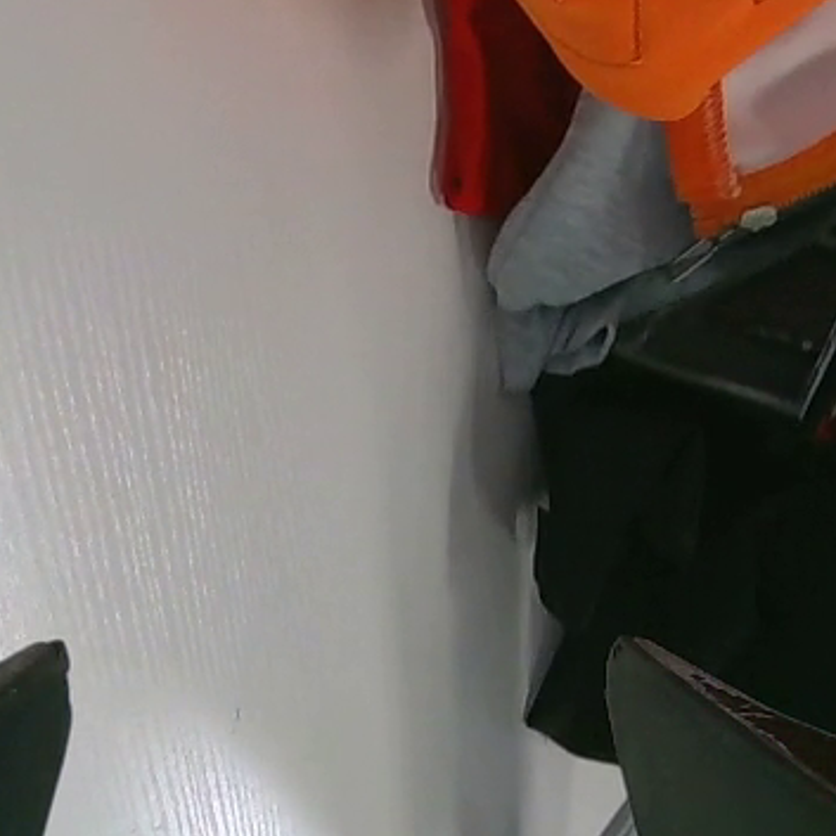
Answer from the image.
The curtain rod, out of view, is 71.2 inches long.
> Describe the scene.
A pale, slightly glossy surface with fine streaks fills the left side of the view. Along the right is a cluttered group of red, grey, orange and black items, much of it soft fabric. Two dark gripper fingers show at the bottom corners.
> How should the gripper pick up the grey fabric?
Pinch a loose fold gently and lift slowly so it doesn't drag the items around it.
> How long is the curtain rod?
71.2 inches
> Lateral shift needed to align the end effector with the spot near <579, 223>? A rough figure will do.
Roughly 0.09 m right.
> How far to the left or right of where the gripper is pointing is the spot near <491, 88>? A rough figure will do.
0.06 m right or so.
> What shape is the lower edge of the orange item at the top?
Rounded, curved
